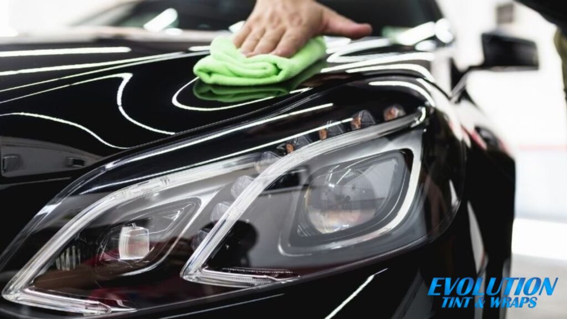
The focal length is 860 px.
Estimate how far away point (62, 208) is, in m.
1.75
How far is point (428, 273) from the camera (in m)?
1.78
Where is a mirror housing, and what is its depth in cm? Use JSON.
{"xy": [508, 52], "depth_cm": 255.6}
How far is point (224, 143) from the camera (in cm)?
180.4
